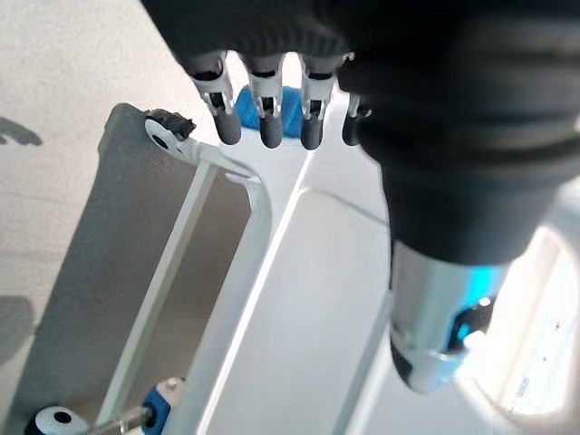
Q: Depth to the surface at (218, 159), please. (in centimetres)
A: around 56.5 cm
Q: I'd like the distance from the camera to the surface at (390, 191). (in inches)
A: around 2.6 in
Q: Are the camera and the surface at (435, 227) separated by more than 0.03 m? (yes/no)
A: yes
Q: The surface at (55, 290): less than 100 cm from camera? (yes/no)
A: yes
